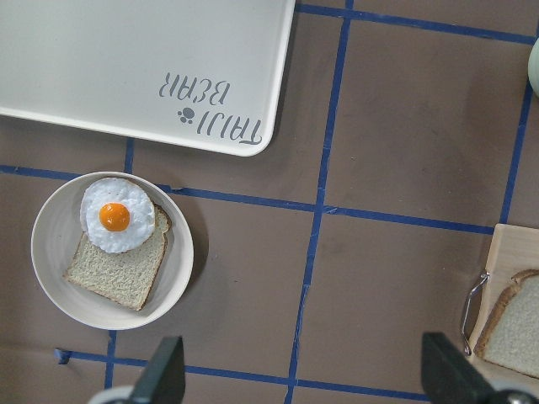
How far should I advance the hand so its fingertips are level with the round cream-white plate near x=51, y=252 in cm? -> 32.5 cm from the fingertips.
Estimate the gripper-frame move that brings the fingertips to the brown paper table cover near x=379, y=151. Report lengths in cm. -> You'd move 12.1 cm right, 8.3 cm up and 33.6 cm forward.
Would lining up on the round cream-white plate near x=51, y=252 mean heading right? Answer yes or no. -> no
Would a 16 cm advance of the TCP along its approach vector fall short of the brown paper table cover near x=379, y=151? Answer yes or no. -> yes
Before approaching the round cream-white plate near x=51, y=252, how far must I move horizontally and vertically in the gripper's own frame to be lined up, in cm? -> In the gripper's frame, pointing the fingers straight at the round cream-white plate near x=51, y=252 calls for a shift of 28.8 cm left and 4.2 cm down.
